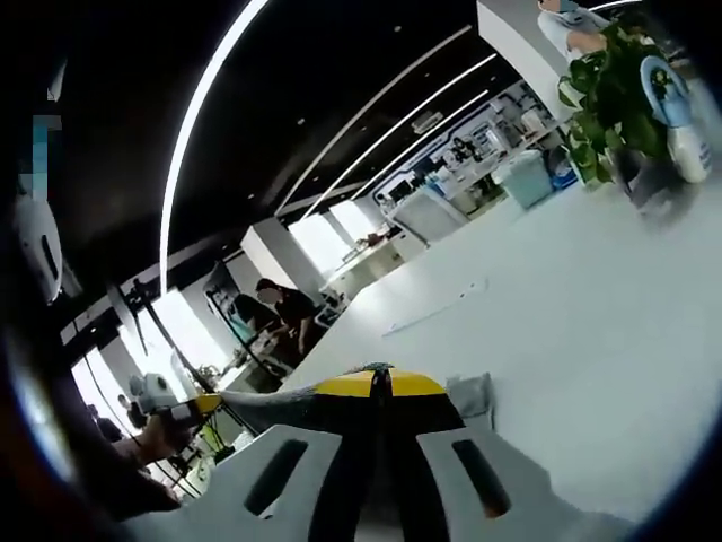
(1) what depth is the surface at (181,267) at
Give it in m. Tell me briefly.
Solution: Looks like 3.432 m.
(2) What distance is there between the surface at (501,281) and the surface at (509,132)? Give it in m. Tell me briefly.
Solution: Close to 3.176 m.
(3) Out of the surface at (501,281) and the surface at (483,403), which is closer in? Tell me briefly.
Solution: The surface at (483,403), by the look of it.
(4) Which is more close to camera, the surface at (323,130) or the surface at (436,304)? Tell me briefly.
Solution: That's the surface at (436,304).
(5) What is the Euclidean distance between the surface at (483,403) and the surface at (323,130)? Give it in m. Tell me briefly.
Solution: Roughly 3.796 m in a straight line.
